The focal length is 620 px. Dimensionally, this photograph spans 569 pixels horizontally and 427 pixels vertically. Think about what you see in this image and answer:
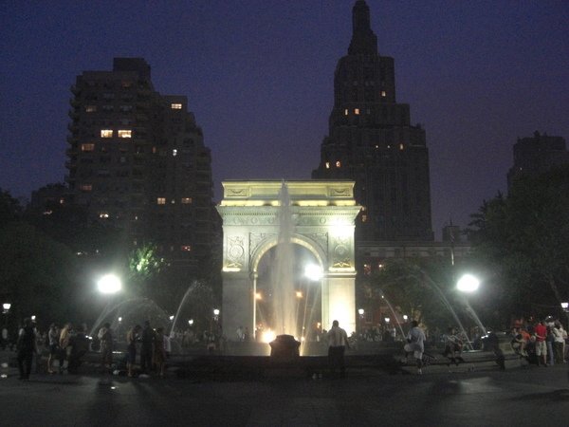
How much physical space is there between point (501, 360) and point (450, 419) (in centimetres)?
1115

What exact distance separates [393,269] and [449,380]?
4751 cm

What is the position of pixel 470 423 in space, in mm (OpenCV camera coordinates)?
(2931, 3304, 9781)

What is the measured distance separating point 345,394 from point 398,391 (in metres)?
1.29

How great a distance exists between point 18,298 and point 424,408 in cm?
3508

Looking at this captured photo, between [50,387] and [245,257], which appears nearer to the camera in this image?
[50,387]

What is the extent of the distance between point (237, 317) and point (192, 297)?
31755 millimetres

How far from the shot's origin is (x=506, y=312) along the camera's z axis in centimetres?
4241

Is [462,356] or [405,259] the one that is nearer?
[462,356]

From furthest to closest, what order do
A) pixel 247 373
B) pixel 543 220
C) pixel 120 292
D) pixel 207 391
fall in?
pixel 120 292 → pixel 543 220 → pixel 247 373 → pixel 207 391

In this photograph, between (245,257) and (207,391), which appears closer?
(207,391)

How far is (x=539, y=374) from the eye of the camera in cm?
1814

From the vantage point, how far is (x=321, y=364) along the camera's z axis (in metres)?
18.0

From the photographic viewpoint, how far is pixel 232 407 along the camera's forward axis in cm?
1163

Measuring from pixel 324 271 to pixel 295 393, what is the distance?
2701 centimetres

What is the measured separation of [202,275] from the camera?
79.9 m

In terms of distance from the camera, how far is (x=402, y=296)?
204ft

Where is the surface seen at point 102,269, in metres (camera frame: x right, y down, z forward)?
(-14.91, 4.56, 51.06)

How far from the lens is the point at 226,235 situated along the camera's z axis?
4103 cm

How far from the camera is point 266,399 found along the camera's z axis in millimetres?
12727

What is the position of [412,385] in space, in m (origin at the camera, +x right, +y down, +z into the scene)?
(3.16, 4.23, 15.29)

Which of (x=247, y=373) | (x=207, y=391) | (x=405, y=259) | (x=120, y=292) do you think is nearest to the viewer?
(x=207, y=391)

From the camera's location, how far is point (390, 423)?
32.4 ft
